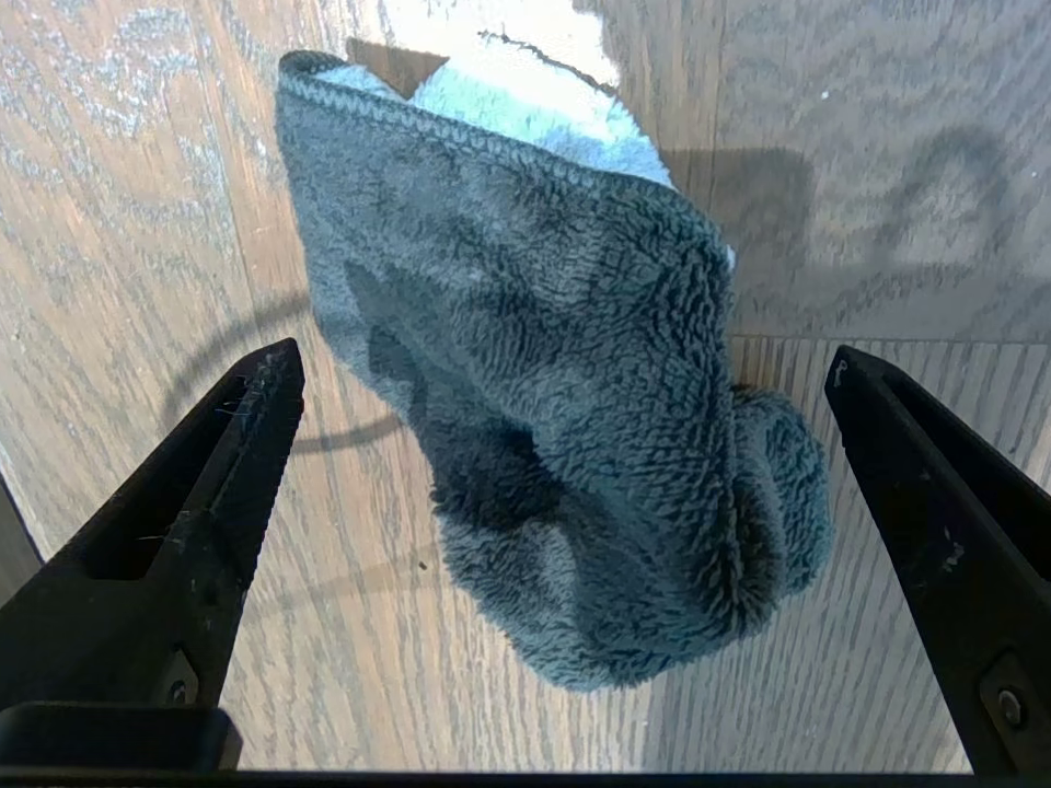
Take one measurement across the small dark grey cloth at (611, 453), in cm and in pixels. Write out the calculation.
Real size ~ 11.1 cm
Endpoints: (428, 112), (716, 648)
Size in pixels = sqrt((716 - 428)**2 + (648 - 112)**2) = 608 px
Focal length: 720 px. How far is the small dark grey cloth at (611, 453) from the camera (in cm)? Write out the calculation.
Depth = focal length * real size / size in pixels = 720 * 11.1 / 608 = 13.1 cm
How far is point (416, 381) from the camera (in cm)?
15.7
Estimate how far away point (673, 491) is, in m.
0.12
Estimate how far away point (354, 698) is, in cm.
29.7
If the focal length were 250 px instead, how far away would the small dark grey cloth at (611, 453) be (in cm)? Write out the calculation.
Depth = focal length * real size / size in pixels = 250 * 11.1 / 608 = 4.6 cm
